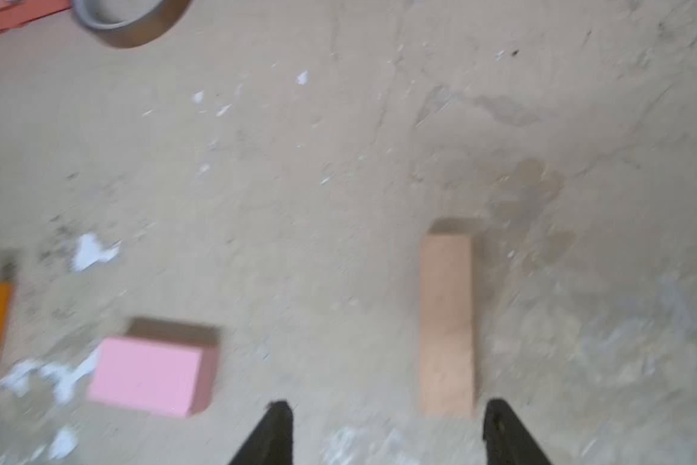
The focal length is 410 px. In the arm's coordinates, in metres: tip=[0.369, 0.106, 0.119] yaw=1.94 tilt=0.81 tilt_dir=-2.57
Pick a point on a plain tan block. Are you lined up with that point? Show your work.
Plain tan block: pixel (446, 324)
Going straight down, the gripper lands at: (424, 382)
Offset right in the image: about 0.011 m
Offset up in the image: about 0.024 m
Image right, in the arm's axes = (cos(yaw), sin(yaw)) = (cos(1.94), sin(1.94)) = (-0.361, 0.933)
Image up, in the arm's axes = (-sin(yaw), cos(yaw)) = (-0.933, -0.361)
Move = offset right * image right + offset up * image up = 0.011 * (-0.361, 0.933) + 0.024 * (-0.933, -0.361) = (-0.026, 0.002) m
Goal = tip + move = (0.369, 0.106) + (-0.026, 0.002) = (0.343, 0.108) m
Distance to move = sqrt((-0.026)^2 + 0.002^2) = 0.026 m
Lined up (within 0.02 m)? 0.026 >= 0.02, so no
